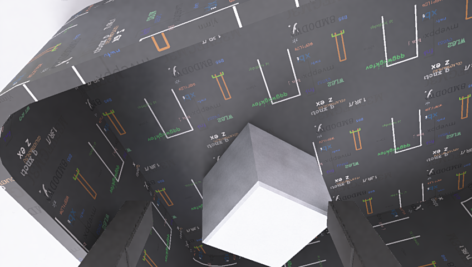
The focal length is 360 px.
TCP correction for the bin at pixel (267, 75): Right by 0 inches, up by 2 inches
the spot at pixel (429, 94) separation from fingertips: 4 inches
vertical error from the gripper's centerline to the spot at pixel (25, 13), wrist view: Up by 3 inches
the spot at pixel (25, 13) horizontal offset from tool tip: Left by 3 inches
the spot at pixel (210, 117) horizontal side vs hand: Left
